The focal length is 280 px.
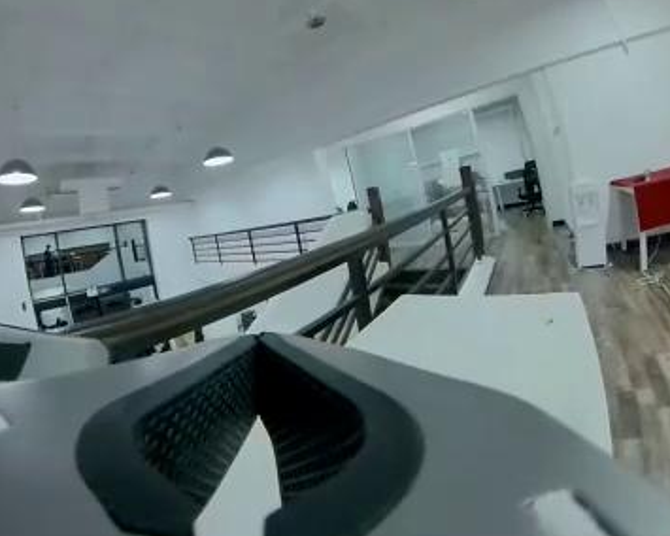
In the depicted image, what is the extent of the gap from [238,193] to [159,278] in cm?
270.0

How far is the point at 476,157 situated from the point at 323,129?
2.96 metres

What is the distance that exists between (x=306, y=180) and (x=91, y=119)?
3935mm

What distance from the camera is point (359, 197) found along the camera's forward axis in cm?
604.4

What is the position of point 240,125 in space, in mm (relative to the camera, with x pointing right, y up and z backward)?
(-1820, 2816, -4927)

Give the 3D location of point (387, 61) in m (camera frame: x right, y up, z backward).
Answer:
(0.879, 2.792, -3.341)

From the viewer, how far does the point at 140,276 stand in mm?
5774

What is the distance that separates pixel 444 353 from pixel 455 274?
67.96 inches

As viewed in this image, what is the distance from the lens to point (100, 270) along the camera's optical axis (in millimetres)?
5302

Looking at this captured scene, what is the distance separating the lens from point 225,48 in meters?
2.74

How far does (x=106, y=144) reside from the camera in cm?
396.1

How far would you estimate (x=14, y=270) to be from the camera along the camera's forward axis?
12.989 feet

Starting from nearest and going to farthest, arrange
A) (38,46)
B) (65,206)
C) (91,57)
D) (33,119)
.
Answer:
1. (38,46)
2. (91,57)
3. (33,119)
4. (65,206)

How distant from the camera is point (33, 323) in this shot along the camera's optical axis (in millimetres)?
4484

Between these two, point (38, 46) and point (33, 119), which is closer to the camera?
point (38, 46)

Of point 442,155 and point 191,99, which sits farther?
point 442,155

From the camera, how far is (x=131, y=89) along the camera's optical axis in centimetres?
282.1

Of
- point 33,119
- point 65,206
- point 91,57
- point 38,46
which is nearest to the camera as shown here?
point 38,46

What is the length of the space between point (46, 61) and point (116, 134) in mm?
2305

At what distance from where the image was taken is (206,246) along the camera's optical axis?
605.6 cm

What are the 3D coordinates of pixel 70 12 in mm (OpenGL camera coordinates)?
(-2459, 2368, -1220)

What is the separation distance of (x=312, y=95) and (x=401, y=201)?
9.321 feet

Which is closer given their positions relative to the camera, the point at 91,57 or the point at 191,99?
the point at 91,57
